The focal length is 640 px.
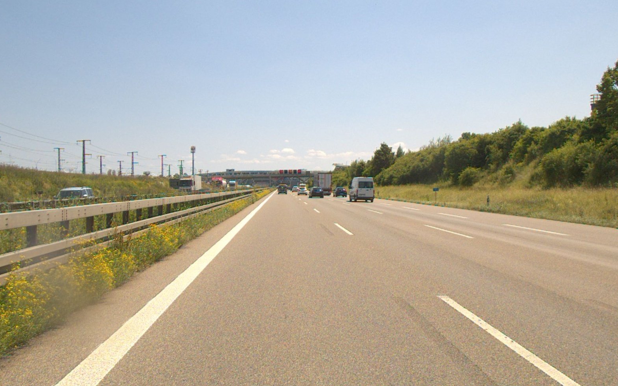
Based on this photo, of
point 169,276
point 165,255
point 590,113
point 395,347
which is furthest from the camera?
point 590,113

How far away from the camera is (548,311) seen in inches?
316

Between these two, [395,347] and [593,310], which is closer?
[395,347]

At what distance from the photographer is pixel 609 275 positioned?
11.6 m

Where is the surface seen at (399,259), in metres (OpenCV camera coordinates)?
(1.93, 1.36, 13.69)

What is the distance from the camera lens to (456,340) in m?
6.55

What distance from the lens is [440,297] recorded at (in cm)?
909

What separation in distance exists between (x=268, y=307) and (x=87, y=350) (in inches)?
106

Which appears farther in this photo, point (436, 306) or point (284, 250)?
point (284, 250)

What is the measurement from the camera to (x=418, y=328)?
23.3 ft

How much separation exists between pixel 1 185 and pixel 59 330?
61.8 metres

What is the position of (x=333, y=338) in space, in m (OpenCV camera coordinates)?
(0.26, 1.43, 6.59)

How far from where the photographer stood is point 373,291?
9.57 m

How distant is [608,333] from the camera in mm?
6944

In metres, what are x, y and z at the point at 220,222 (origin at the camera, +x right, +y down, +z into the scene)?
(-3.61, 1.17, 25.98)

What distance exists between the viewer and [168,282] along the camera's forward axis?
10.2m

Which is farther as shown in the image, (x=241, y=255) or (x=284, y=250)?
(x=284, y=250)

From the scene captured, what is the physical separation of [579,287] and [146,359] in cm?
726

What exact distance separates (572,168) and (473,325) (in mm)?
50858

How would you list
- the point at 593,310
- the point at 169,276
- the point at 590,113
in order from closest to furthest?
the point at 593,310 < the point at 169,276 < the point at 590,113

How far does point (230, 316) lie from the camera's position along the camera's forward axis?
25.1 feet

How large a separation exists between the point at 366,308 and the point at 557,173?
176 ft

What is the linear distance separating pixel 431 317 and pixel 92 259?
466 centimetres
